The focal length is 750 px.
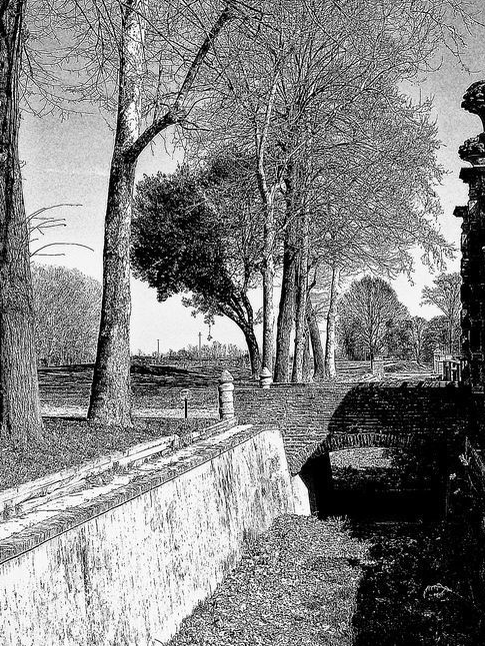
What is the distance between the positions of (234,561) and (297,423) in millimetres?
5515

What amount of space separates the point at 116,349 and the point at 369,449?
482 cm

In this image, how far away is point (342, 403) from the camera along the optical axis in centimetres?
1339

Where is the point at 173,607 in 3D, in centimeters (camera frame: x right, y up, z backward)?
(-55, -229, -605)

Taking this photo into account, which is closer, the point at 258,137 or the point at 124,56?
the point at 124,56

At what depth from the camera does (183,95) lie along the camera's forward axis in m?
9.76

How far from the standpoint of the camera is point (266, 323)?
18.6m

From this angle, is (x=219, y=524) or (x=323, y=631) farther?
(x=219, y=524)

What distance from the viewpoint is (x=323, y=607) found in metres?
7.22

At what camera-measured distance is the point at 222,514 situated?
8007 mm

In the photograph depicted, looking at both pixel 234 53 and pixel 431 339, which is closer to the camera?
pixel 234 53

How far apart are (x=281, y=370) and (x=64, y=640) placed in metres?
14.6

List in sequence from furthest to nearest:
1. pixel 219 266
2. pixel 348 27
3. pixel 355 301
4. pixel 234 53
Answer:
pixel 355 301 > pixel 219 266 > pixel 348 27 > pixel 234 53

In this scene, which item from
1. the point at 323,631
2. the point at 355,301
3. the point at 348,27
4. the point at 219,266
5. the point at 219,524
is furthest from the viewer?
the point at 355,301

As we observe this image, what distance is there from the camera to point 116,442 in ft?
31.2

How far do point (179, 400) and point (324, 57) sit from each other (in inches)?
359

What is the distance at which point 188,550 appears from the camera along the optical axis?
21.9 feet

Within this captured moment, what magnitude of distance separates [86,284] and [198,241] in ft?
117

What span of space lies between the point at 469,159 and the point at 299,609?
6.69 m

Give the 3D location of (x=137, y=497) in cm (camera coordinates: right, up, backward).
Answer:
(-77, -129, -557)

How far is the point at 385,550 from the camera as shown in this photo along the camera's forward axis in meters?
9.79

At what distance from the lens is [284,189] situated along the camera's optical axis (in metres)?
19.2

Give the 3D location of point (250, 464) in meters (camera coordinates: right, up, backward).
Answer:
(0.11, -1.89, -9.94)
